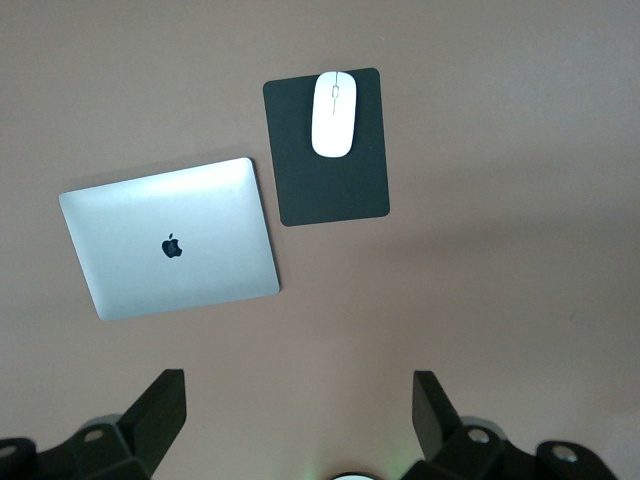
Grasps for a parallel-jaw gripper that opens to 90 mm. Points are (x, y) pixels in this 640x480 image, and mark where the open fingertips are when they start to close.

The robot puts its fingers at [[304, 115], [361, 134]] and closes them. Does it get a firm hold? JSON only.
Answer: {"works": true}

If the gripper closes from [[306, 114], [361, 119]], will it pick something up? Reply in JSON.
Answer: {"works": true}

